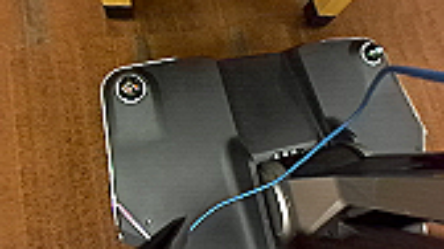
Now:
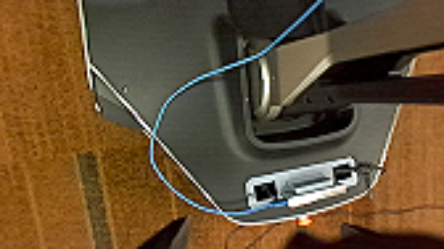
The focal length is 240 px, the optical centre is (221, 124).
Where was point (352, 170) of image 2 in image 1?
out of view
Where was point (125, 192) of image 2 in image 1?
out of view
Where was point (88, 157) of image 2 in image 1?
out of view
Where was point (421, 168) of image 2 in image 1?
out of view
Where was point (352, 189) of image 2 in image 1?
out of view
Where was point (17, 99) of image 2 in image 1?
[41, 211]
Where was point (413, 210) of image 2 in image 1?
out of view
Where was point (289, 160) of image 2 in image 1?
out of view
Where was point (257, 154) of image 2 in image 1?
out of view
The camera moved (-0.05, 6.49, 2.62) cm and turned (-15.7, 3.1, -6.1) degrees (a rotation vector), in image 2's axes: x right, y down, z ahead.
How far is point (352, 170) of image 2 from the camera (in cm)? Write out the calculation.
Match in image 1: out of view, so can't triangulate
Depth ≈ 46.1 cm
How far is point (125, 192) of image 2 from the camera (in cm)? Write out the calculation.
Match in image 1: out of view, so can't triangulate
Depth ≈ 67.9 cm
